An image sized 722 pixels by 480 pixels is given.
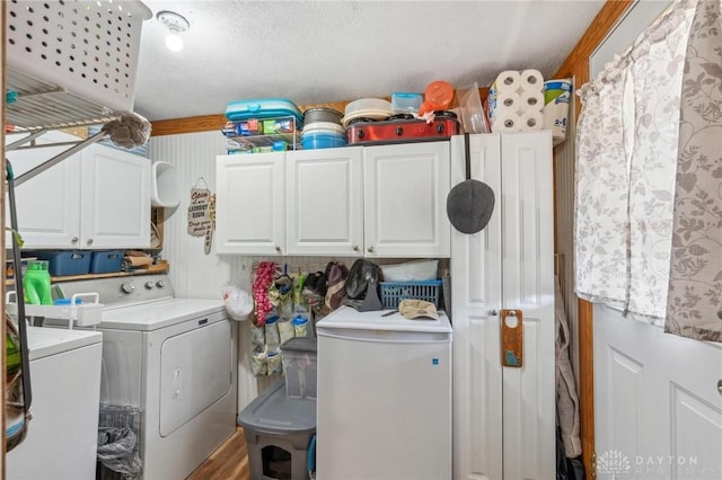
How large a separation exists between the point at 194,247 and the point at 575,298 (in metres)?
2.71

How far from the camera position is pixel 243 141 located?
2.25 meters

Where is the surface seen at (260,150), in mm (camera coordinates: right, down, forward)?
(-713, -633, 2238)

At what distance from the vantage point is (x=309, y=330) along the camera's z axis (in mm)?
2285

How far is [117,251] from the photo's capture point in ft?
7.43

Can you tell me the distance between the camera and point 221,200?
216 centimetres

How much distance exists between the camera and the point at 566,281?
184cm

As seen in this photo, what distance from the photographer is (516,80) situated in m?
1.77

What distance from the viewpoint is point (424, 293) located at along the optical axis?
1939 millimetres

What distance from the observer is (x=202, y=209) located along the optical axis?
2.60 m

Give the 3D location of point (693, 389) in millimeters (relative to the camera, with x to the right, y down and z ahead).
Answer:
(1015, 457, 969)

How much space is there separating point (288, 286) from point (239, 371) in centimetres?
83

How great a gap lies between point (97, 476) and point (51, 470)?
667mm

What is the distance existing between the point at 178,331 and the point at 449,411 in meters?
1.56

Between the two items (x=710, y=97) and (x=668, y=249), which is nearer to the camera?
(x=710, y=97)

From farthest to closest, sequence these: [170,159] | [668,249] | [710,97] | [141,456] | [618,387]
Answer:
1. [170,159]
2. [141,456]
3. [618,387]
4. [668,249]
5. [710,97]

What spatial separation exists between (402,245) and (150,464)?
178cm

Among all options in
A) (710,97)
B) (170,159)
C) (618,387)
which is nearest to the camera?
(710,97)

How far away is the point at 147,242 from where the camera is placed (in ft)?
7.96

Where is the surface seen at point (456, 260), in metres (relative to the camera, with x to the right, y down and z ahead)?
(0.52, 0.11, 1.74)

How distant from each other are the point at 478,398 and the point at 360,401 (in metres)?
0.63

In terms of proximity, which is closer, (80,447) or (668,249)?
(668,249)

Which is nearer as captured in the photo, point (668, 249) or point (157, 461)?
point (668, 249)
